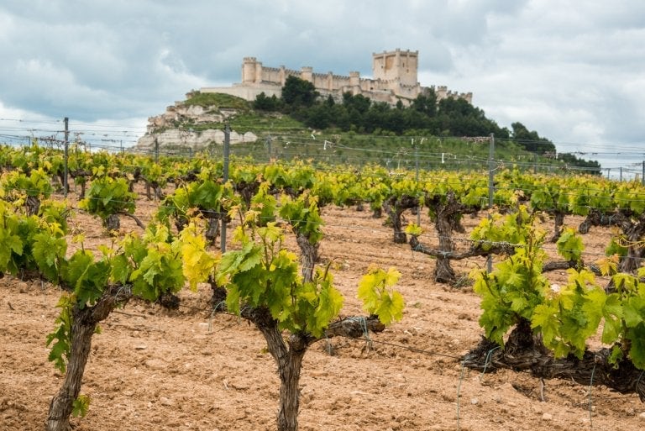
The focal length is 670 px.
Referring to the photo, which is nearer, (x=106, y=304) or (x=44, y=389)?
(x=106, y=304)

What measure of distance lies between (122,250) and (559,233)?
10.2 m

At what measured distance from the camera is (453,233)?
48.7 ft

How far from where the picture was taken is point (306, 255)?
908 centimetres

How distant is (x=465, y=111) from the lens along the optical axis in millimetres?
78750

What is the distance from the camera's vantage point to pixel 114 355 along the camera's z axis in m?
6.25

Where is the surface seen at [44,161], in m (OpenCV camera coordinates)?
(-6.26, -1.21, 15.05)

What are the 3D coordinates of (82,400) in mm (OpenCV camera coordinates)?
(-1687, 1300, 4695)

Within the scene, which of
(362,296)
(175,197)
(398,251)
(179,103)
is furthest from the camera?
(179,103)

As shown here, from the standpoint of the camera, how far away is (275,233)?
3.95 meters

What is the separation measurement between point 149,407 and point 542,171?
116ft

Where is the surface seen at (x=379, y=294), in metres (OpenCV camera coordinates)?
(0.36, 0.50, 4.21)

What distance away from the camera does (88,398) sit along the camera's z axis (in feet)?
15.5

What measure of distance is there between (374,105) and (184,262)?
67.3 metres

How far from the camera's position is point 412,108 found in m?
71.5

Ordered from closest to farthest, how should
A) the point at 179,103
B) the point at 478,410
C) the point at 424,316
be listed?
the point at 478,410
the point at 424,316
the point at 179,103

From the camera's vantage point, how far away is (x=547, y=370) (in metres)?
4.16

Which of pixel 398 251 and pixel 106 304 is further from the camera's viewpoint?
pixel 398 251

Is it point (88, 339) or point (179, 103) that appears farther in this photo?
point (179, 103)

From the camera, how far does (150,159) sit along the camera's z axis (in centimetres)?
1877

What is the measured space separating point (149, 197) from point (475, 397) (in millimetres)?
15966

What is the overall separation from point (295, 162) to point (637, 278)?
1518 cm

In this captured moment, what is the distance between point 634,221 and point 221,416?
1230cm
